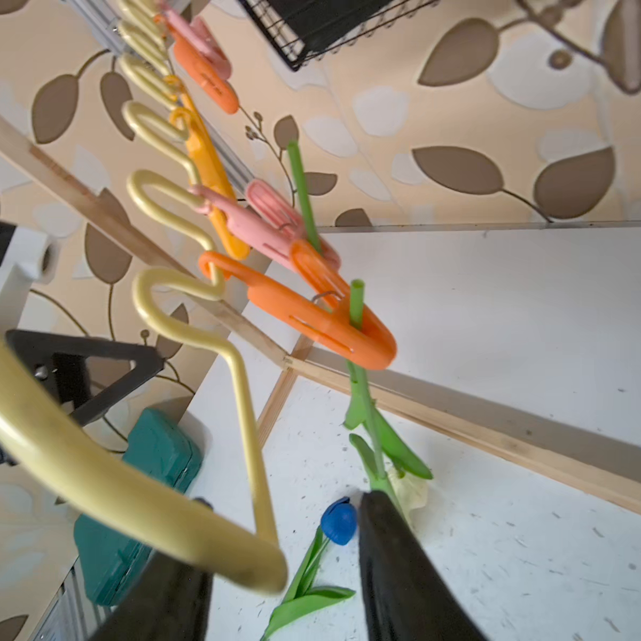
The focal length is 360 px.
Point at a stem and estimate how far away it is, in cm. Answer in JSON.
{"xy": [508, 192], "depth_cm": 41.7}
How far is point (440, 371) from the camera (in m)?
0.41
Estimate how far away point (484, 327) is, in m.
0.41
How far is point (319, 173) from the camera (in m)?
0.59
